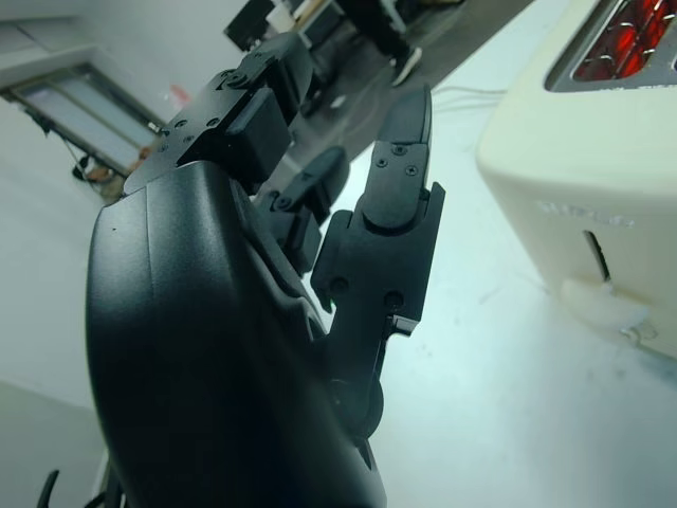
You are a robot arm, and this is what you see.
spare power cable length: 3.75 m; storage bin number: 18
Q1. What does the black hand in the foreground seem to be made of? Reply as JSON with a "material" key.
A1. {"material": "plastic and metal"}

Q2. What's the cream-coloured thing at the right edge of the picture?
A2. It looks like a toaster, with red showing in the slot on top.

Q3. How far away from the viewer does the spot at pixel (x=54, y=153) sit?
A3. The camera sees the spot at pixel (x=54, y=153) at a depth of 2.454 m.

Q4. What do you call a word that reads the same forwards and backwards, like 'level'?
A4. It's called a palindrome.

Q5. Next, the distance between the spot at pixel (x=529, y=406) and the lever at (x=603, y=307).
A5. The spot at pixel (x=529, y=406) and the lever at (x=603, y=307) sit about 0.100 m from each other.

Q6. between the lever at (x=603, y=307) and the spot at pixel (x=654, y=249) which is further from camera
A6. Between the lever at (x=603, y=307) and the spot at pixel (x=654, y=249), the more distant from the lens is the lever at (x=603, y=307).

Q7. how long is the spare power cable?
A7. 3.75 m

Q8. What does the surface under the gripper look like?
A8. It's a smooth white surface, probably a tabletop.

